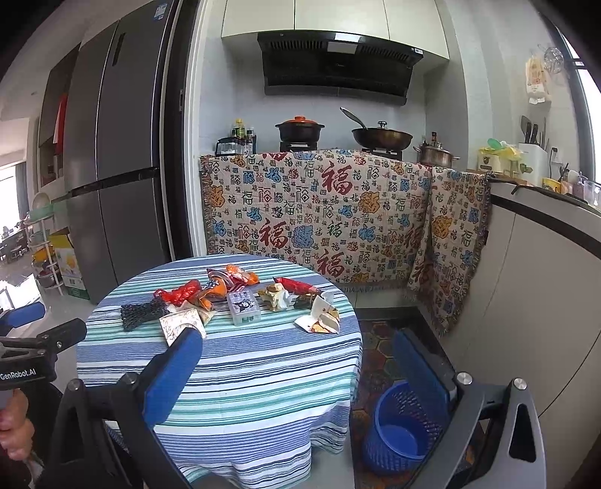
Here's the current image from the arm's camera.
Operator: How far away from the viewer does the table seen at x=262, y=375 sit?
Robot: In this image, the depth of the table seen at x=262, y=375 is roughly 13.0in.
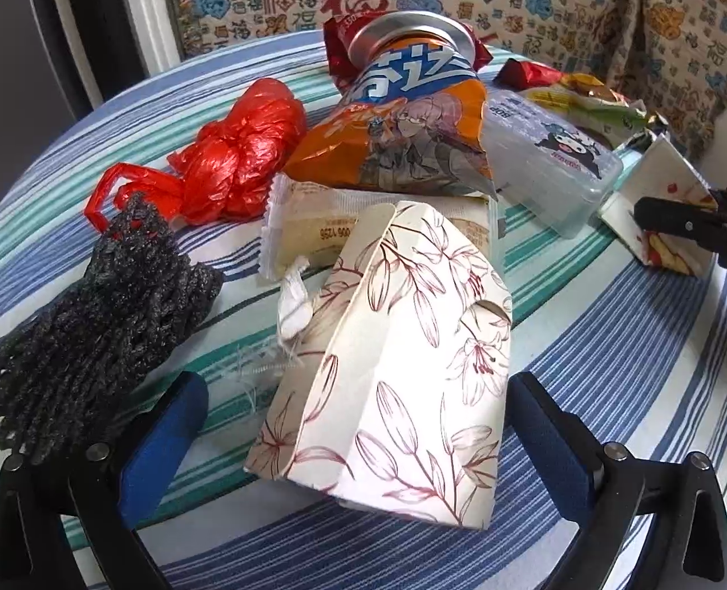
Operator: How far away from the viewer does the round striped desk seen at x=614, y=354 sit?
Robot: In this image, the depth of the round striped desk seen at x=614, y=354 is roughly 4.6in.
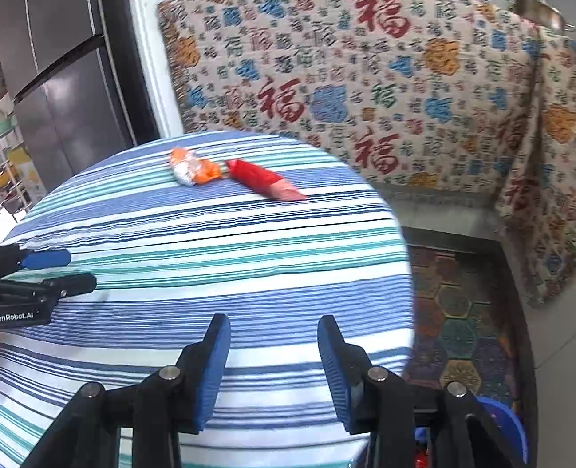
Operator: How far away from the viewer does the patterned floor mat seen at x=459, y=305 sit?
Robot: In this image, the depth of the patterned floor mat seen at x=459, y=305 is roughly 26.6in.
